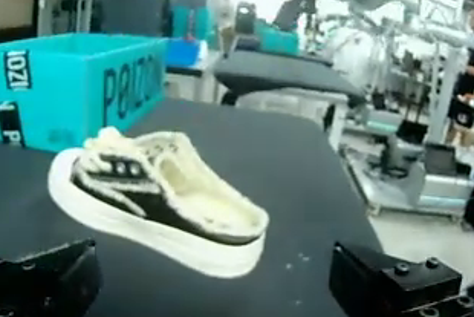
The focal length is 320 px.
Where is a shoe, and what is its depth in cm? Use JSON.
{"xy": [146, 190], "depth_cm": 27.6}
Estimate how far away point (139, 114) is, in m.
0.667
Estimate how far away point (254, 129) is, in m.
0.688
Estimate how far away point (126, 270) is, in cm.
27.1
